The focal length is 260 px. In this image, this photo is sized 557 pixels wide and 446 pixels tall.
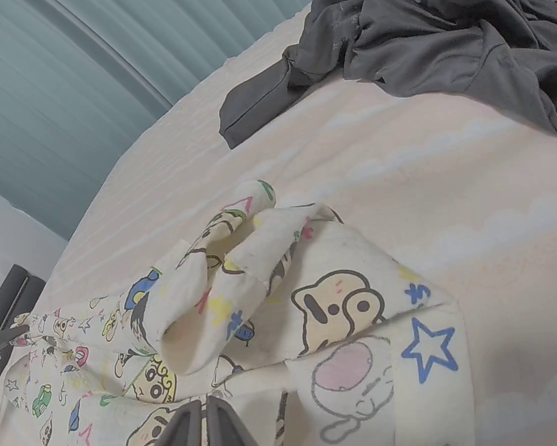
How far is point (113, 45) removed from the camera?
107.7cm

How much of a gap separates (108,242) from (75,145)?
5.096 feet

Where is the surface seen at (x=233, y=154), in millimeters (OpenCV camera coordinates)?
(-54, -88, 331)

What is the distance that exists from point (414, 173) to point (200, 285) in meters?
0.14

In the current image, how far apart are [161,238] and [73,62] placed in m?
1.55

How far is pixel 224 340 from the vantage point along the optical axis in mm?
85

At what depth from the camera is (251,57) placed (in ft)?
2.43

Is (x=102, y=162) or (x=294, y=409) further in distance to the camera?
(x=102, y=162)

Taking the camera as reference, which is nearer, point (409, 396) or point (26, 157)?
point (409, 396)

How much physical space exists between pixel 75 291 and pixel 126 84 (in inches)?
52.83

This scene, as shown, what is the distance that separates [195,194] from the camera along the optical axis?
1.059ft

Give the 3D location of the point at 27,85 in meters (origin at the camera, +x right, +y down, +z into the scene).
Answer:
(-1.435, -0.952, 1.048)

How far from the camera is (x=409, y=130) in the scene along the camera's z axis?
18.8 centimetres

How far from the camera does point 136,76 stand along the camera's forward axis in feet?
4.01

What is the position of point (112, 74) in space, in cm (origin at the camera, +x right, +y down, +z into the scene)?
(-85.1, -87.8, 118.2)

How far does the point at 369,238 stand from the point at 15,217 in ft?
8.69

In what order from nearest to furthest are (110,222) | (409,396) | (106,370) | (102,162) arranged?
(409,396), (106,370), (110,222), (102,162)

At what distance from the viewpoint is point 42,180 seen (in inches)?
59.79

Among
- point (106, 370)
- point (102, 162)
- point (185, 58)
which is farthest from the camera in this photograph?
point (102, 162)

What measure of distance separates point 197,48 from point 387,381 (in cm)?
151.4

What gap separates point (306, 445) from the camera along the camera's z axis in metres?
0.08

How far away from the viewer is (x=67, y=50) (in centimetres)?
101.7
